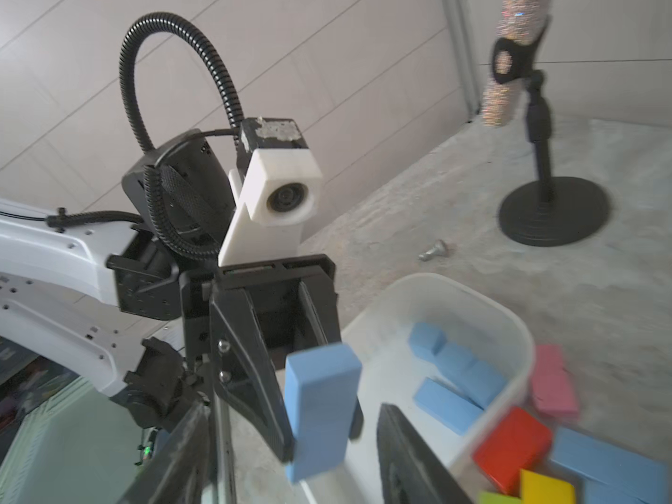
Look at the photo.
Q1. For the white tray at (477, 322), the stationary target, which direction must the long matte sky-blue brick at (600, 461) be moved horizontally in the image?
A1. Left.

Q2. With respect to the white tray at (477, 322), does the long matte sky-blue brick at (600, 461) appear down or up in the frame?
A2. Down.

